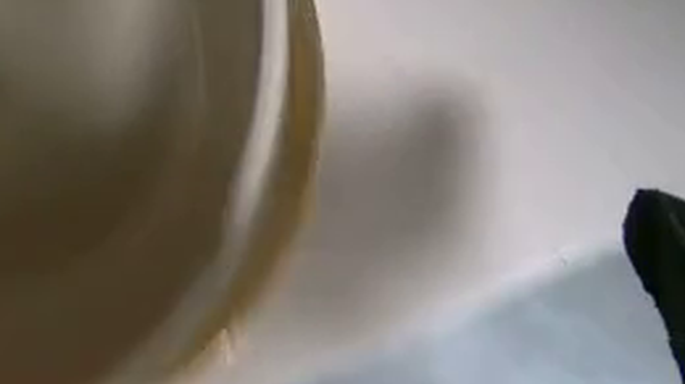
What's the depth of the spot at pixel (111,74) in this frame, in mm? Number only. -> 199
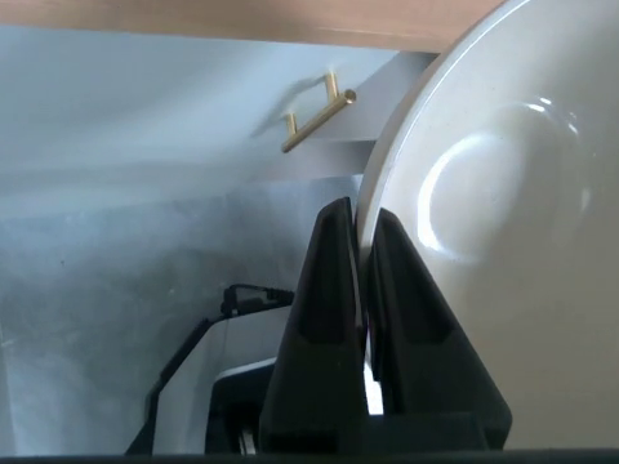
What's the depth of the spot at pixel (0,419) in this frame, in mm? Number only. -> 718
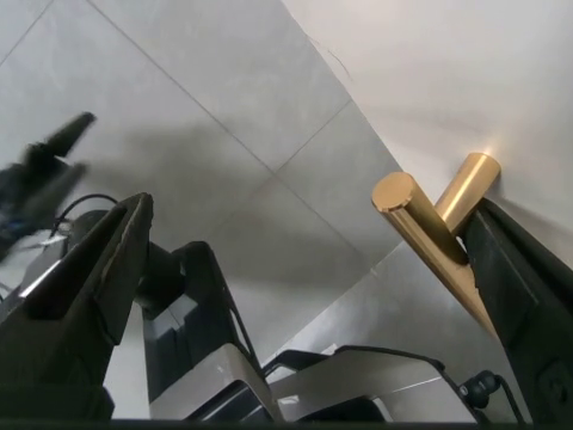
What's the depth of the spot at pixel (427,309) in this frame, in mm? Number only. -> 805
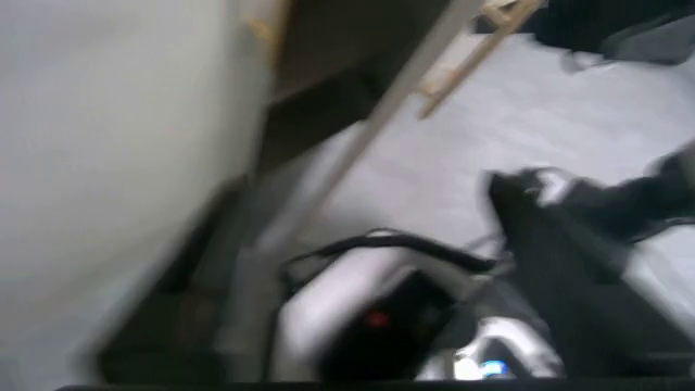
What's the depth of the spot at pixel (425,201) in this frame, in mm? Number only. -> 1023
